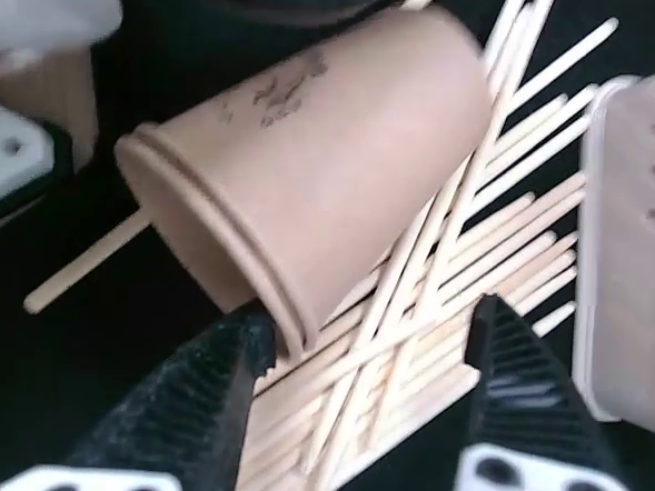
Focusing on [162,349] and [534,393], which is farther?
[162,349]

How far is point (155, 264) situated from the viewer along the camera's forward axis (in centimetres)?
17.1

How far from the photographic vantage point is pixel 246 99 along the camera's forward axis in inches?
4.77

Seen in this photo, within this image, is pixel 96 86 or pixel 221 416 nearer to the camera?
pixel 221 416

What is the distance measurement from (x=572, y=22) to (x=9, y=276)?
233 millimetres

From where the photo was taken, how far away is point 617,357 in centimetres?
20.6

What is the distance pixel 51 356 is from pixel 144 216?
54 millimetres

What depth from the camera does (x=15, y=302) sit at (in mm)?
160

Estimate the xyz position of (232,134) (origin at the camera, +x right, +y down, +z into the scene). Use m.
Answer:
(-0.021, -0.025, 0.113)

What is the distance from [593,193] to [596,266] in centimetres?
3.0

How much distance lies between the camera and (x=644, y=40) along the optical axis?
8.76 inches

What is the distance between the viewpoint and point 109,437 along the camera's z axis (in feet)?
0.28

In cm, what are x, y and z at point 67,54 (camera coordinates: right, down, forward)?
(-8.7, -6.4, 16.7)

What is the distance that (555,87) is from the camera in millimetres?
211

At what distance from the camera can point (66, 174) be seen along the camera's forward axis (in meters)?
0.16

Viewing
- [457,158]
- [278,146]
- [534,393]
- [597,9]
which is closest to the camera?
[534,393]

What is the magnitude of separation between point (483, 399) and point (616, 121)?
0.17 meters
